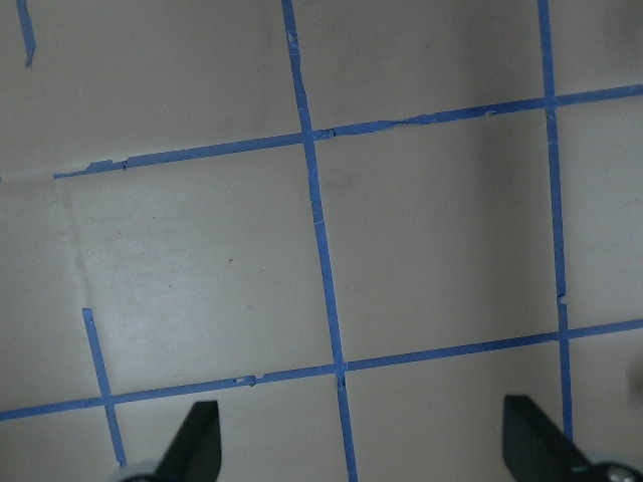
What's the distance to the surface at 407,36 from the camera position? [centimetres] 44.1cm
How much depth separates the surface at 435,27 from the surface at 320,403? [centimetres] 6.8cm
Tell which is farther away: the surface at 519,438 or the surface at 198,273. the surface at 198,273
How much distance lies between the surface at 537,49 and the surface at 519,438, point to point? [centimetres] 42.3cm
